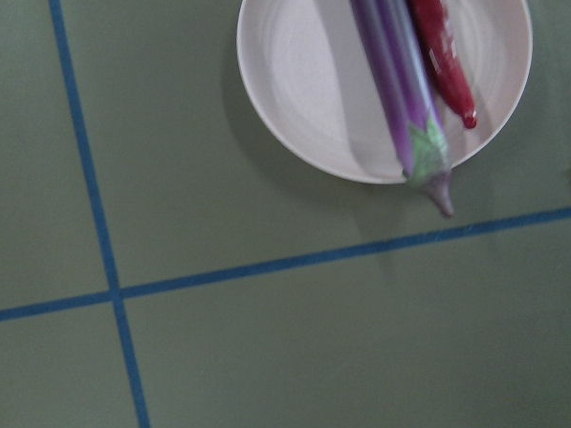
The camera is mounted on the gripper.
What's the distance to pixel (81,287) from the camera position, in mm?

It's about 384 millimeters away.

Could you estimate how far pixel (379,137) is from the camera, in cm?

Close to 36.3 centimeters.

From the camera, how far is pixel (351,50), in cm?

Roughly 36.5 centimeters.

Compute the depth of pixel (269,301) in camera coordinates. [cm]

Roughly 37.8 centimeters from the viewpoint.

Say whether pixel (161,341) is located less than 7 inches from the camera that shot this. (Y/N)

N

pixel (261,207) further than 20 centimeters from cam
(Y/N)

Y

